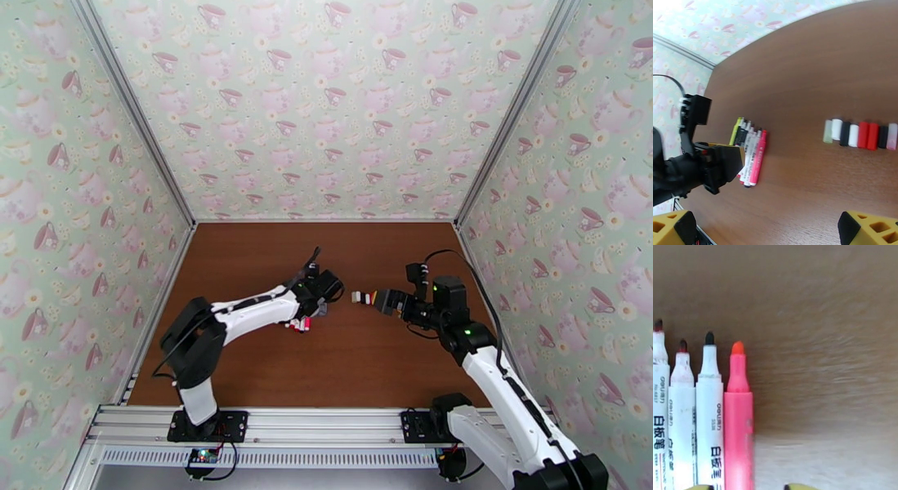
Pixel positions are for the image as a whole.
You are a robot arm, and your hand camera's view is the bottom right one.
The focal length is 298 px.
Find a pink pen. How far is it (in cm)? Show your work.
Pixel: (739, 440)
Opposite edges: (724, 446), (753, 446)
Size in the image = 753 − 724 = 29 px
Physical size ≈ 1.5 cm
Depth = focal length × physical size ÷ size in the image = 298 × 1.5 ÷ 29 = 15.4 cm
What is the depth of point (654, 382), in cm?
15.0
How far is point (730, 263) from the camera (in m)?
0.170
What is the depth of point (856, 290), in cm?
16.5
